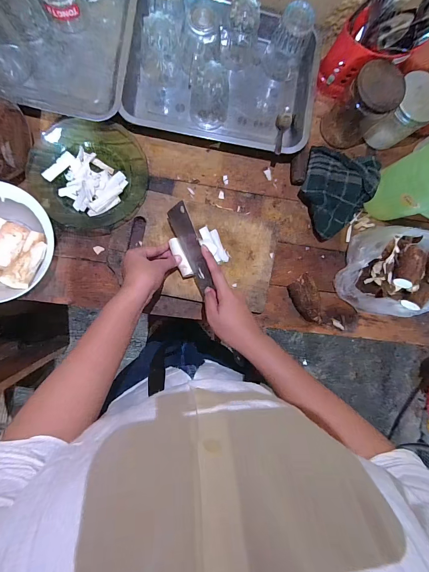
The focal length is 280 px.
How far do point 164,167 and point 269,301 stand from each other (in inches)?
12.87

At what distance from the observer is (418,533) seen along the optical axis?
0.546ft

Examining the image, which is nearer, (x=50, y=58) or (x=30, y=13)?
(x=30, y=13)

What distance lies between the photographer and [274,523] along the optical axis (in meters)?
0.156

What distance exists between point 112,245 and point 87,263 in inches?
2.29

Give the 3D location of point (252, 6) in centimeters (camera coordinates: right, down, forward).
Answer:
(6.2, -45.7, 46.5)

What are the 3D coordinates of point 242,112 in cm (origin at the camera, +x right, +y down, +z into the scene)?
(5.4, -33.8, 55.4)

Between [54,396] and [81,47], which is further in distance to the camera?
[81,47]

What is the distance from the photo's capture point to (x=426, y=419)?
1.400m

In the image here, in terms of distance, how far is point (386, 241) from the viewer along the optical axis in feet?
1.741

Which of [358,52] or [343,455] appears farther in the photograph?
[358,52]

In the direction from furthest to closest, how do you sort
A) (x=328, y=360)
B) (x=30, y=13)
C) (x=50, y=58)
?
(x=328, y=360)
(x=50, y=58)
(x=30, y=13)

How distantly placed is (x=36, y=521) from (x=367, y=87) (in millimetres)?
630

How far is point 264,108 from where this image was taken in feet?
1.830

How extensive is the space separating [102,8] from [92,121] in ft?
0.726

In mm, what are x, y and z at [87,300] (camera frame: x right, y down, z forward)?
(-234, 27, 526)

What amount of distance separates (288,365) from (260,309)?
0.169 m

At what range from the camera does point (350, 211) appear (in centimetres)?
54.8

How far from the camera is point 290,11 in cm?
46.7

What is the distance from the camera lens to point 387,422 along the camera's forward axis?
139.5 cm

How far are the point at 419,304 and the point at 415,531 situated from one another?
0.504m

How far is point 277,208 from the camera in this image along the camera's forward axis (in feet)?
1.855

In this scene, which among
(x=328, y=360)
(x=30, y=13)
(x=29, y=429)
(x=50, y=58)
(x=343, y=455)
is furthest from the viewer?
(x=328, y=360)
